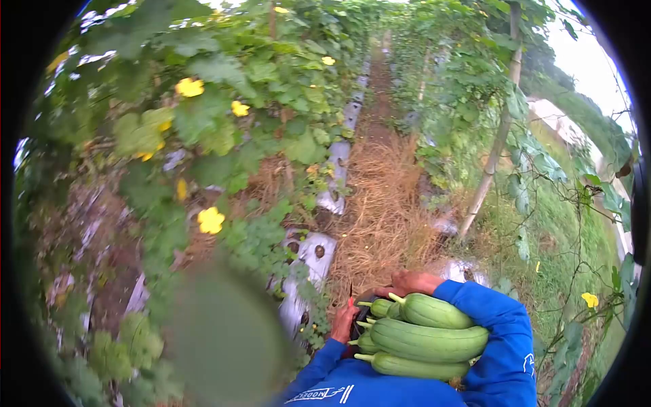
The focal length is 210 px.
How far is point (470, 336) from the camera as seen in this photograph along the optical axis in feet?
0.802

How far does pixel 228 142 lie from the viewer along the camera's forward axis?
49.9cm

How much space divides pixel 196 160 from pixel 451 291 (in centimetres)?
77.6

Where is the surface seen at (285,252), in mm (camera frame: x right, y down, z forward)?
(-313, 277, 1411)

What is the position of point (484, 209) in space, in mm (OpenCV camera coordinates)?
(1429, -32, 1543)

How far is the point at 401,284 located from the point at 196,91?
0.633 m

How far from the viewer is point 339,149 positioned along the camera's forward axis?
2314mm

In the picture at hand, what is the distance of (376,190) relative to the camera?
6.466ft

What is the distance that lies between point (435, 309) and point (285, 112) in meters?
1.218

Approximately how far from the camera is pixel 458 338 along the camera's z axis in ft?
0.815

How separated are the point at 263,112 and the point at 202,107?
0.747 m

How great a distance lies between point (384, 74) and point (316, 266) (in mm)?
7824

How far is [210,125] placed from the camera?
0.362 meters

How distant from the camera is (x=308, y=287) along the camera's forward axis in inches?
50.80

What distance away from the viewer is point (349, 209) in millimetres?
1901

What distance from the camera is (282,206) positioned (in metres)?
1.298

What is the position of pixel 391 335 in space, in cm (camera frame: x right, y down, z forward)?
(10.1, 20.3, 28.9)

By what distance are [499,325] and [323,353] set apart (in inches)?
15.29
